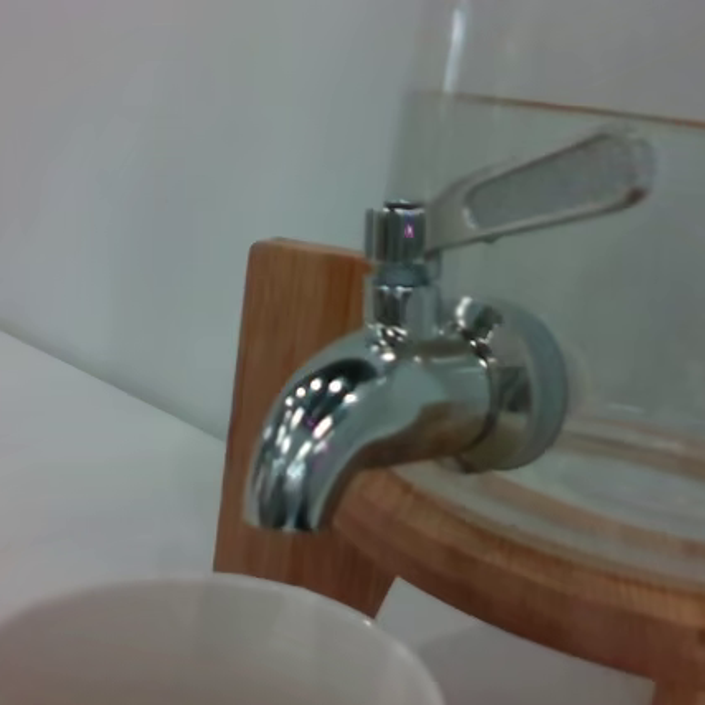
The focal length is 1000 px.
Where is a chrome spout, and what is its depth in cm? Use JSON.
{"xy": [390, 398], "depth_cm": 16.7}
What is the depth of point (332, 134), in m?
0.465
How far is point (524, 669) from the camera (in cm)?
36.1
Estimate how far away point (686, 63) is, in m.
0.178
